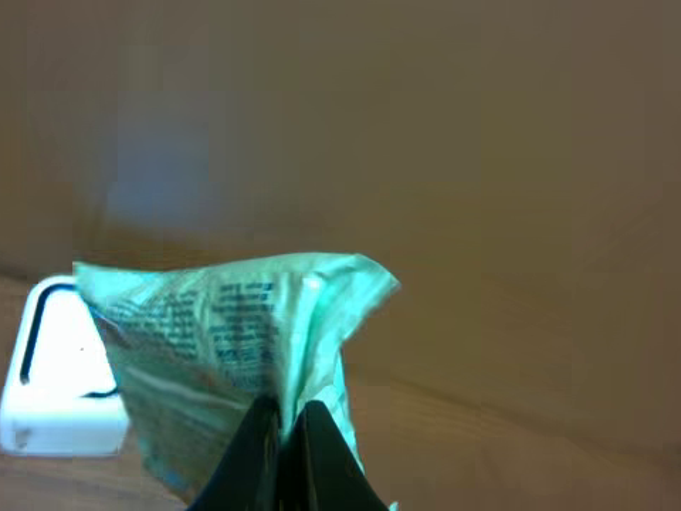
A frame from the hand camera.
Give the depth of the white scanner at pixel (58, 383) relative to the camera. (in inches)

12.4 in

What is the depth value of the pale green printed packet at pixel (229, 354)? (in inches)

3.7 in

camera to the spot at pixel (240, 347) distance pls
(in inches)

3.6 in

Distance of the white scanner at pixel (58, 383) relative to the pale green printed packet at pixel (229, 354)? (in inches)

11.7 in

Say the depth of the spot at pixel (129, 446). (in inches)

14.7 in

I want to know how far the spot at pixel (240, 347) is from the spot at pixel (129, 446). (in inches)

14.0 in

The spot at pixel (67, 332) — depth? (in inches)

13.0 in

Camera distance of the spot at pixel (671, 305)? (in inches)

17.1 in

